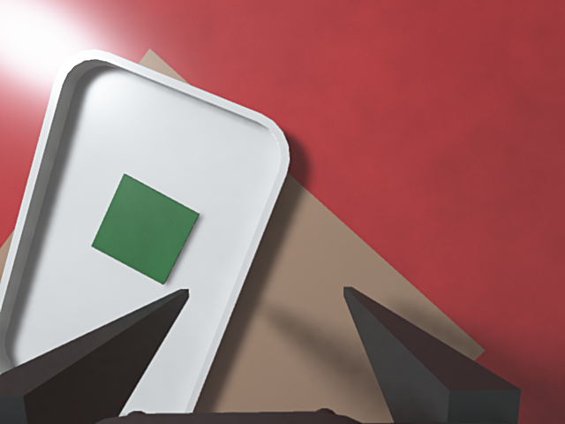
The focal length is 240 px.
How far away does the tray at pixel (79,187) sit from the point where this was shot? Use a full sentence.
The estimated depth of the tray at pixel (79,187) from the camera is 162 millimeters.
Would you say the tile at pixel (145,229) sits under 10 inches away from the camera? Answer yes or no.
yes
